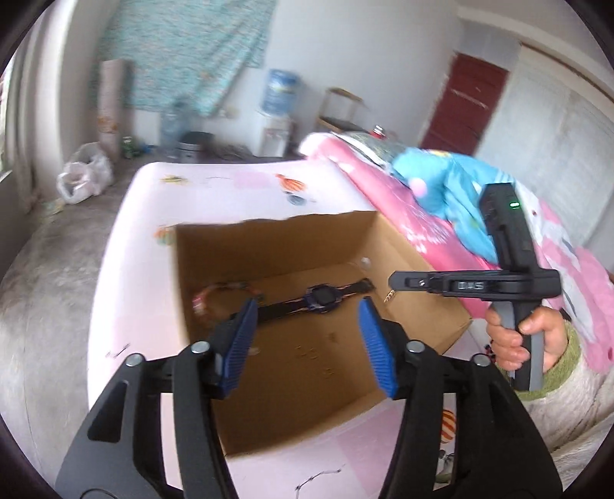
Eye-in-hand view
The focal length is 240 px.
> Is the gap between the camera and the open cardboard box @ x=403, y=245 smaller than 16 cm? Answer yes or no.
no
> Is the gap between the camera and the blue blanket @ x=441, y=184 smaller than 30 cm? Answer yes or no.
no
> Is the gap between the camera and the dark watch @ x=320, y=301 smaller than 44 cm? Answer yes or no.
yes
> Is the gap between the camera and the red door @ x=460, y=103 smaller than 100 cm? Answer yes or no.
no
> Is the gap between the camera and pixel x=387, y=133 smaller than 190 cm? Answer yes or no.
yes
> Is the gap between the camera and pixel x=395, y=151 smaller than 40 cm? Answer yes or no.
no
